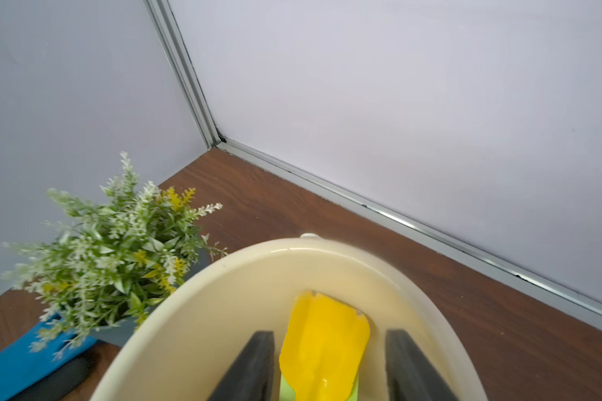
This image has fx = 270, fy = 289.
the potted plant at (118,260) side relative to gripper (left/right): left
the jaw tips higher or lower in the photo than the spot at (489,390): higher
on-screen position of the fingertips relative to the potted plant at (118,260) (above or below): below
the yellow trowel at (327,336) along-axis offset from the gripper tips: 7 cm
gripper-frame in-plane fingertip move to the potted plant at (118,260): left: 17 cm; down: 6 cm
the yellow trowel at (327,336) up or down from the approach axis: down
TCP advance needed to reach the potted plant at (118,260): 11 cm
